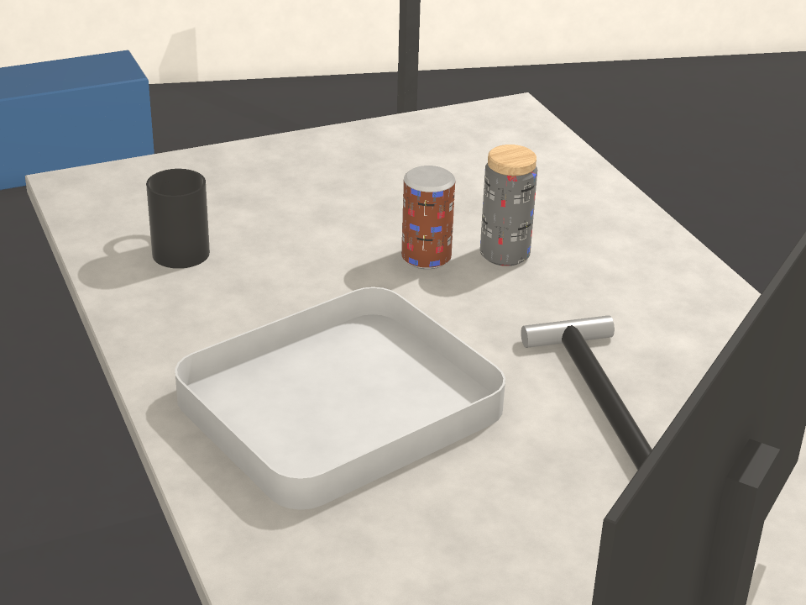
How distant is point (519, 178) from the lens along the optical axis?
179.2 centimetres

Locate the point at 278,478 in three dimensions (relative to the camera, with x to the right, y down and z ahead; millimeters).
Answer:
(-127, 179, 1444)

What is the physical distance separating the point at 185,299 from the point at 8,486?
0.97m

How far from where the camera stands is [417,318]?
5.594ft

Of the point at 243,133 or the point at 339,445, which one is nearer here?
the point at 339,445

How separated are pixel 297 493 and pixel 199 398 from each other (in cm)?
17.4

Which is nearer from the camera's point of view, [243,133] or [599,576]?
[599,576]

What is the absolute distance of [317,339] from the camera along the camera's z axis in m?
1.71

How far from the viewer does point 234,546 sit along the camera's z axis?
1.41 metres

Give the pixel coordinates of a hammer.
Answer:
(593,373)

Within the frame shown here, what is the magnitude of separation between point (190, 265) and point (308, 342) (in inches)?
9.23

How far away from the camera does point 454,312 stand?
1772 mm

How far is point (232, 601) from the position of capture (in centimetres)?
134.8

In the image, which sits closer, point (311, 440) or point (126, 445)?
point (311, 440)

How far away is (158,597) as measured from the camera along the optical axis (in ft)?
7.71

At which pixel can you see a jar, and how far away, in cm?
(508, 205), 180.9 cm

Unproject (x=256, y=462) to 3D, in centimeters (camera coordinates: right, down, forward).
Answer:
(-15.2, 16.6, 147.0)

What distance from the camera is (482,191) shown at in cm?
203.5

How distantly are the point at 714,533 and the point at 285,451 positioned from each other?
55.2 cm
